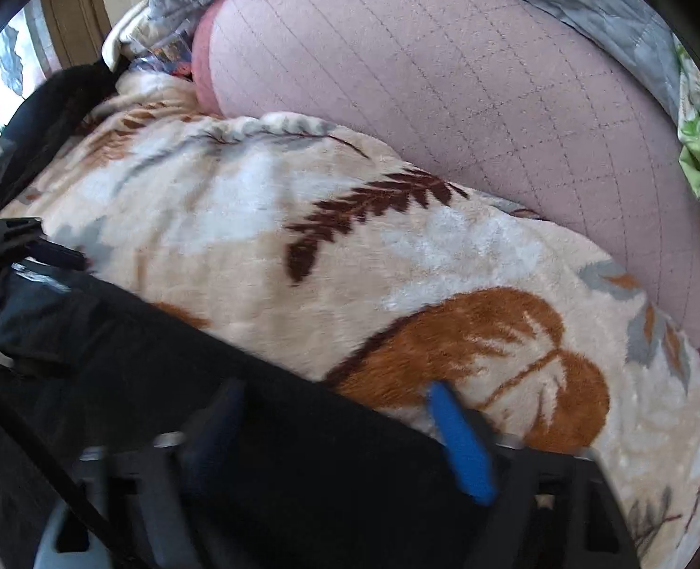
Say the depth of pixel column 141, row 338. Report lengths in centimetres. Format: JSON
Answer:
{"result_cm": 11}
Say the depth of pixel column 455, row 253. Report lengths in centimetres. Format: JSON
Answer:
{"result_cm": 15}
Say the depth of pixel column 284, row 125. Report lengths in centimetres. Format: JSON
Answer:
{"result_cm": 21}
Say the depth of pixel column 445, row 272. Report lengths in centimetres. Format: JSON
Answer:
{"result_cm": 14}
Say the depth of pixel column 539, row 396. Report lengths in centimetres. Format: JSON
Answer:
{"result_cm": 11}
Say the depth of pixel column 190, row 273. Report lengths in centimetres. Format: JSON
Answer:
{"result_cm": 14}
